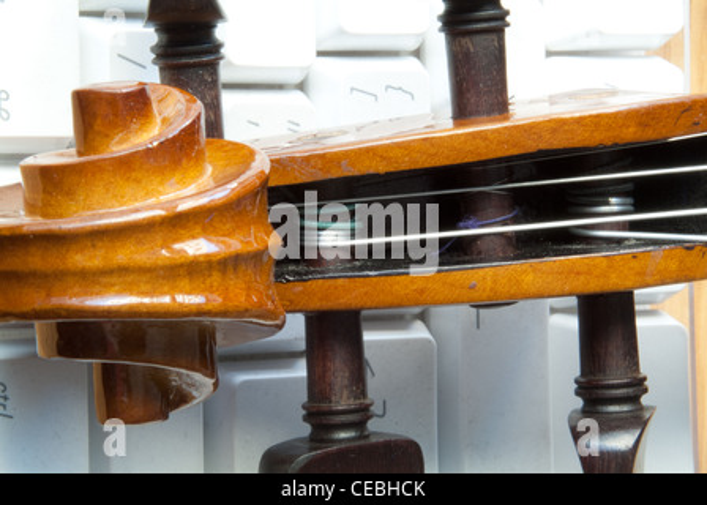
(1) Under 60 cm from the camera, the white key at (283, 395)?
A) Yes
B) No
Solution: A) Yes
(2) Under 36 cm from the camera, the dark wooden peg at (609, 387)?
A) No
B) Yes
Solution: B) Yes
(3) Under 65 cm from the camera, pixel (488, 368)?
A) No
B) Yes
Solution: B) Yes
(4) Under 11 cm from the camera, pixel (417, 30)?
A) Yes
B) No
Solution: B) No
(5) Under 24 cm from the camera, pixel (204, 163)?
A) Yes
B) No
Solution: A) Yes
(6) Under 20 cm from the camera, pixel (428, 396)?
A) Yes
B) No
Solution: B) No
